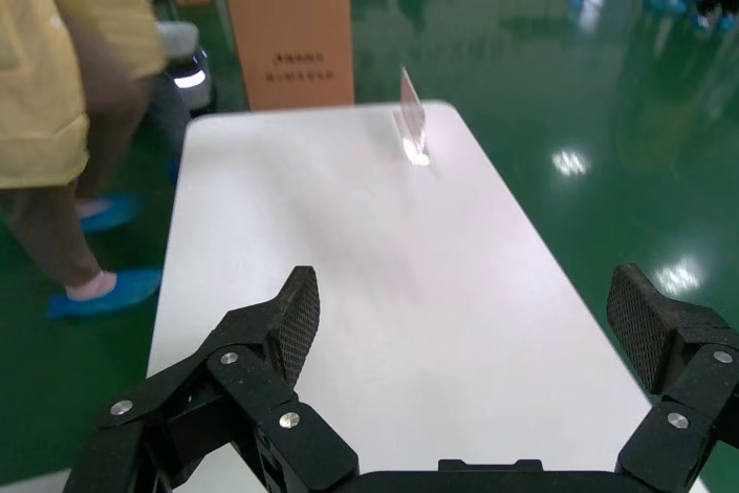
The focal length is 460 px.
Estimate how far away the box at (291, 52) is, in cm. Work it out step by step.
Real size: about 30.3 cm
Edges: (239, 55), (352, 49)
Apparent size = sqrt((352 - 239)^2 + (55 - 49)^2) = 113 px
Depth = focal length * real size / apparent size = 460 * 30.3 / 113 = 123.3 cm
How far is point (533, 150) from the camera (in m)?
2.07
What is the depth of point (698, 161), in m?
2.02
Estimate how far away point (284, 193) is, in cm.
72.9
